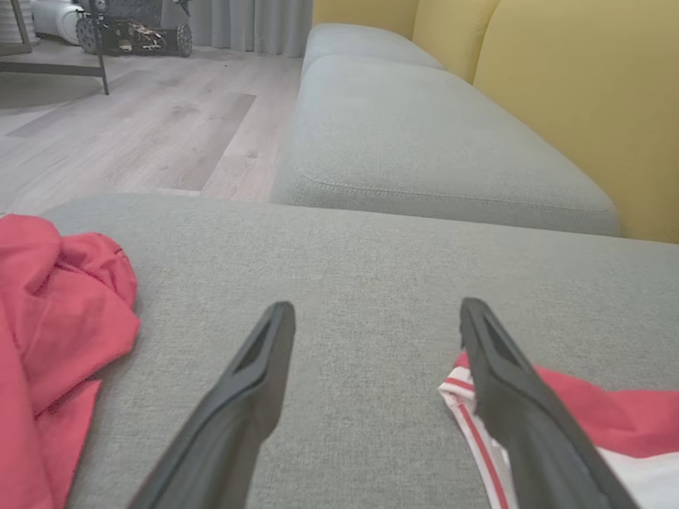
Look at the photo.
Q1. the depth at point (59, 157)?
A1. about 1.380 m

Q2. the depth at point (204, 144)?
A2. about 1.602 m

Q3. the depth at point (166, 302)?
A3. about 0.292 m

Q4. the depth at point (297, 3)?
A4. about 3.295 m

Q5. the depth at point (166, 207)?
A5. about 0.430 m

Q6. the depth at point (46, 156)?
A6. about 1.379 m

